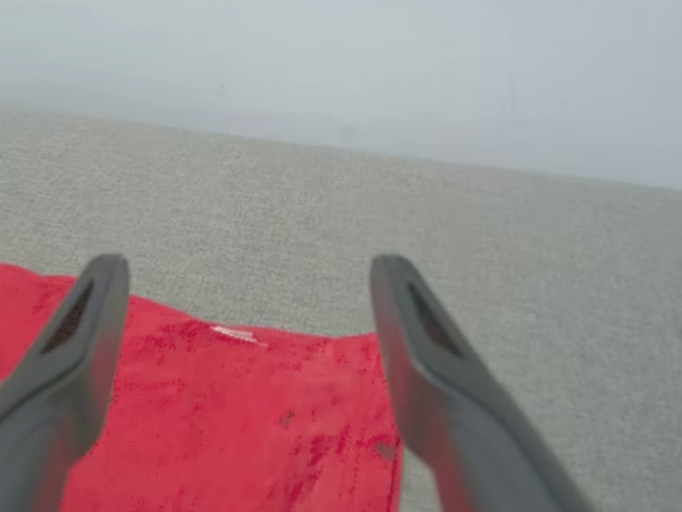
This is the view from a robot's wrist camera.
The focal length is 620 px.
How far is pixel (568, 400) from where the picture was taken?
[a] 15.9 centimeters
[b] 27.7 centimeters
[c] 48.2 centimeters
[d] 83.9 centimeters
b
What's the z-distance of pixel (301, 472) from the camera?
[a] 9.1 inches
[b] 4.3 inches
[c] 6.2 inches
a
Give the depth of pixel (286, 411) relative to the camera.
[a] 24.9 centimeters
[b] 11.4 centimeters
a
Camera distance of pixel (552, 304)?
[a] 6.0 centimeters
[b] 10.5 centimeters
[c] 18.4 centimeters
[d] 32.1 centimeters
d
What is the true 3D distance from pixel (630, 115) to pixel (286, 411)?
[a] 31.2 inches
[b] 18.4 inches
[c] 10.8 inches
b
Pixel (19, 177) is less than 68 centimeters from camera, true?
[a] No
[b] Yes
b
